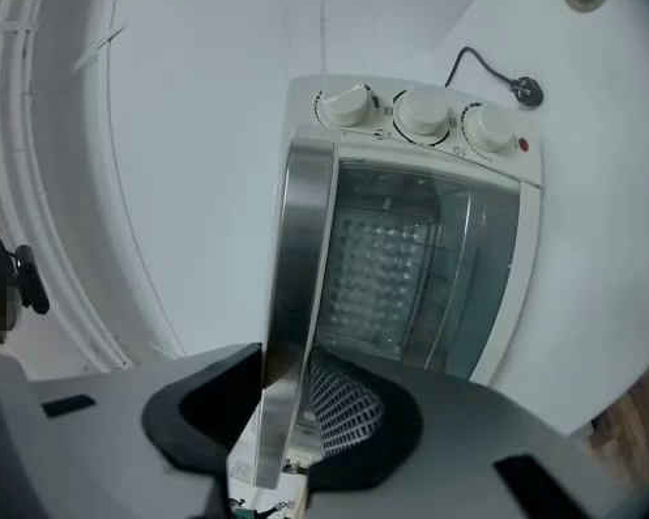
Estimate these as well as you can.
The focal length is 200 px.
Depth reading at point column 312, row 100? Reply in plain English.
Answer:
Along the camera's viewing axis, point column 312, row 100 is 138 mm out.
Find the depth of point column 132, row 337. Reply in plain English.
Answer:
Measured from the camera, point column 132, row 337 is 1769 mm away.
I want to know how far point column 226, row 154 is from the camera. Reply in plain English.
Answer:
The distance between the lens and point column 226, row 154 is 566 mm.
Estimate the distance from the camera to point column 156, row 283. Reply in plain English.
Answer:
Point column 156, row 283 lies at roughly 1005 mm from the camera.
Identify the one closer to the camera: point column 329, row 117 or point column 361, row 243. Reply in plain English.
Answer:
From the camera's viewpoint, the closer of point column 329, row 117 and point column 361, row 243 is point column 329, row 117.
